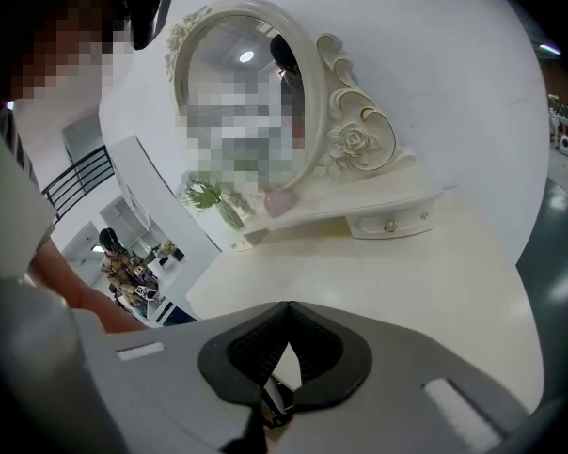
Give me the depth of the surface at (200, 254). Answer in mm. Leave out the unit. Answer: 1106
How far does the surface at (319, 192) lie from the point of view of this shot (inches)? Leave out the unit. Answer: 15.4
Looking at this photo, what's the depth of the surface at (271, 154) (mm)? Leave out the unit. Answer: 421
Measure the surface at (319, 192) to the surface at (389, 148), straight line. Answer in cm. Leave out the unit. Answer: 20.9
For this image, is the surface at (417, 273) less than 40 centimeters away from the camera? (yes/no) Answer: yes
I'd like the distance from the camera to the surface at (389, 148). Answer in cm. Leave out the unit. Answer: 23.6
